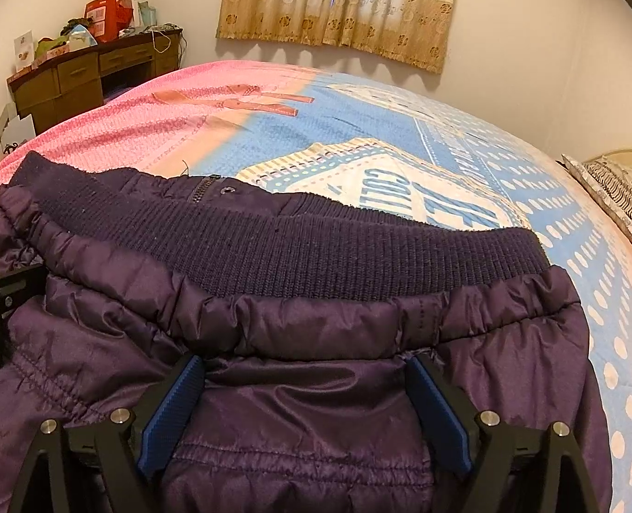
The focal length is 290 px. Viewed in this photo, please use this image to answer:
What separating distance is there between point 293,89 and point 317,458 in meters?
0.62

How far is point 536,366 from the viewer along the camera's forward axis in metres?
0.09

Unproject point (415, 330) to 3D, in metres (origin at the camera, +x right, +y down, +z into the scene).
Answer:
(0.041, 0.030, 0.108)

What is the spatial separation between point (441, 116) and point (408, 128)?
0.30 m

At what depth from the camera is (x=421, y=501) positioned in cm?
6.0

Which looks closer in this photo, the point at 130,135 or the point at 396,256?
the point at 396,256

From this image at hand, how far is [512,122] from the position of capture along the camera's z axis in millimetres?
1356

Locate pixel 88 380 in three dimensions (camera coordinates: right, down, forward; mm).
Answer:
(-85, 44, 73)

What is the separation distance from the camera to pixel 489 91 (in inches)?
50.89

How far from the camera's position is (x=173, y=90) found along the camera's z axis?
40.9 centimetres

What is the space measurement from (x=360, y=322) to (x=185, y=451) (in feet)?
0.25

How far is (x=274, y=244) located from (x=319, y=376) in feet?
0.18

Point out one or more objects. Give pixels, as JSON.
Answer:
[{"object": "patterned pillow", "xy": [624, 198]}]

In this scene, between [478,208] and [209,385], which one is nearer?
[209,385]

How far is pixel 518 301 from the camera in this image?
0.358 feet

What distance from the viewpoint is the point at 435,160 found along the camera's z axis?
1.140ft

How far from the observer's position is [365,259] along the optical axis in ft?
0.39

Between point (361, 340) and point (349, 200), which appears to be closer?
point (361, 340)
